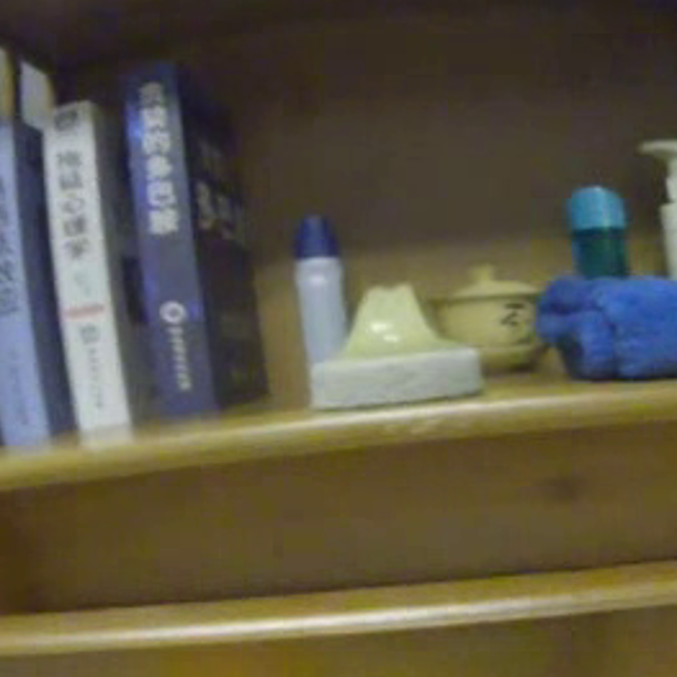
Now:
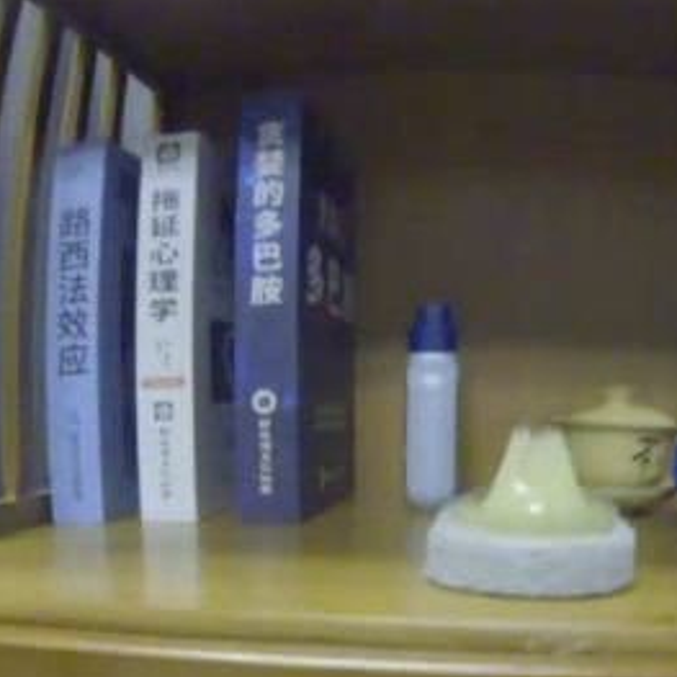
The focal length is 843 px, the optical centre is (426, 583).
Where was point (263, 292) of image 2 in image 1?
[161, 223]
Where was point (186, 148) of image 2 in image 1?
[80, 115]
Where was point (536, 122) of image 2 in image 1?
[386, 58]
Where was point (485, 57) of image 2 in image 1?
[332, 8]
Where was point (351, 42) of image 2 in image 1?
[212, 10]
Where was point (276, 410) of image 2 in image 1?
[185, 319]
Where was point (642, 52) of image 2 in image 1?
out of view
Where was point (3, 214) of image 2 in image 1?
out of view
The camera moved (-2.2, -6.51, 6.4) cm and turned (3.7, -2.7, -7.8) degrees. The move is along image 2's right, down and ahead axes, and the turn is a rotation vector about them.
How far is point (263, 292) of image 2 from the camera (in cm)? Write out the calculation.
Match in image 1: (161, 223)
Lens distortion: too large to triangulate
Depth by eye: about 40.5 cm
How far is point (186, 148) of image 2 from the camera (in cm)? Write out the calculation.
Match in image 1: (80, 115)
Lens distortion: too large to triangulate
Depth by eye: about 39.1 cm
